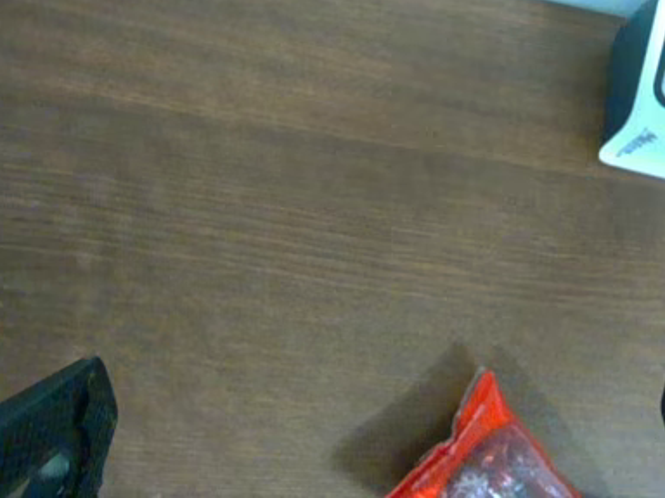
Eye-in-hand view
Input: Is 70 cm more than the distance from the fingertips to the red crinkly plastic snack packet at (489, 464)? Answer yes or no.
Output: yes
